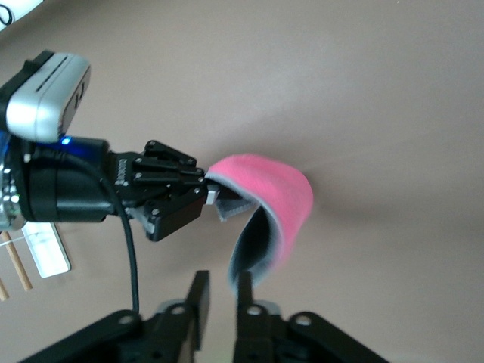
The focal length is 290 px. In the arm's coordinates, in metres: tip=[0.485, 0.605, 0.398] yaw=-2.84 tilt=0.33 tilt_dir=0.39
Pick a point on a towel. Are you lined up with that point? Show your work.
Towel: at (268, 209)
Going straight down, the gripper lands at: (280, 218)
Error right in the image ≈ -0.012 m
Error up in the image ≈ 0.009 m
Image right, in the arm's axes = (cos(yaw), sin(yaw)) = (cos(-2.84), sin(-2.84)) = (-0.955, -0.297)
Image up, in the arm's axes = (-sin(yaw), cos(yaw)) = (0.297, -0.955)
Move = error right * image right + error up * image up = -0.012 * (-0.955, -0.297) + 0.009 * (0.297, -0.955) = (0.014, -0.005) m
Goal = tip + move = (0.485, 0.605) + (0.014, -0.005) = (0.499, 0.600) m
Length of the move = sqrt(0.014^2 + (-0.005)^2) = 0.015 m
Lined up (within 0.02 m)? 0.015 < 0.02, so yes
